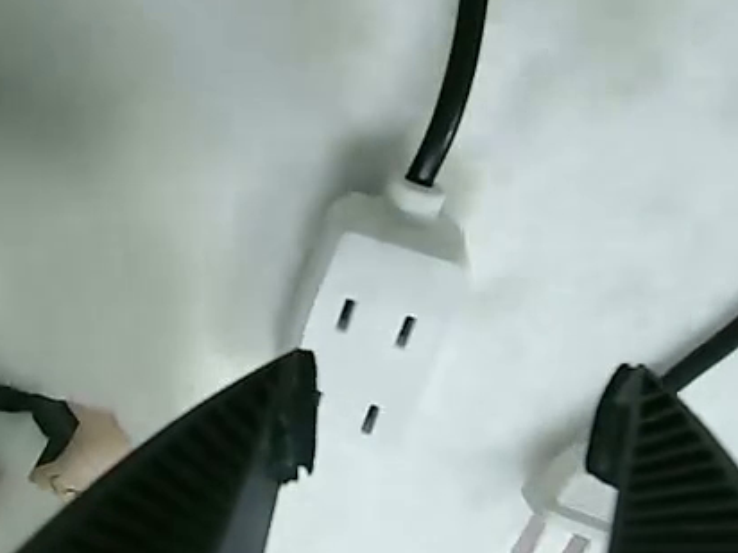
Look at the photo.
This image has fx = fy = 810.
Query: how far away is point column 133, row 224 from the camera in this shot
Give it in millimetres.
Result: I'd estimate 169 millimetres.
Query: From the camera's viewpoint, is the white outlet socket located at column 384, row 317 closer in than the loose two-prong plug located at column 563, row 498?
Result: Yes.
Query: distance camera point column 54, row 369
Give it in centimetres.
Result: Around 18.4 centimetres.
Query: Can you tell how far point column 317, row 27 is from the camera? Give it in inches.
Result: Depth: 6.0 inches.
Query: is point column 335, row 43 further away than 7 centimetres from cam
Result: Yes.
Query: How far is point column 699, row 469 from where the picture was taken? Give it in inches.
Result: Looks like 4.1 inches.
